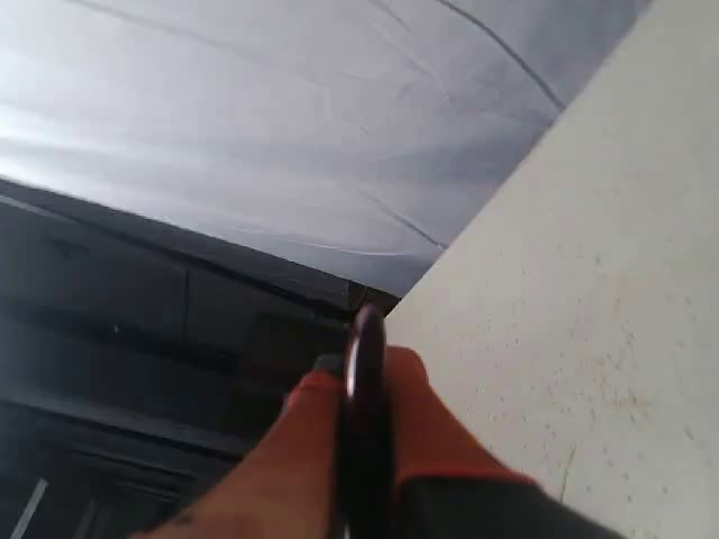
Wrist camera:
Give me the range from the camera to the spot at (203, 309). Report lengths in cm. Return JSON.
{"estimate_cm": 193.5}
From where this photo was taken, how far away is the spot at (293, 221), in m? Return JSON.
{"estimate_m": 0.829}
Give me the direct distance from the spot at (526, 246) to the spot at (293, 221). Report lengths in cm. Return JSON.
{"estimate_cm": 48.2}
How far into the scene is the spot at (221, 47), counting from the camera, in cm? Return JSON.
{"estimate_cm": 57.8}
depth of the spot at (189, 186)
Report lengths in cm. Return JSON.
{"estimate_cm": 81.3}
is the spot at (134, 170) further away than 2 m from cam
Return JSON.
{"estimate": false}
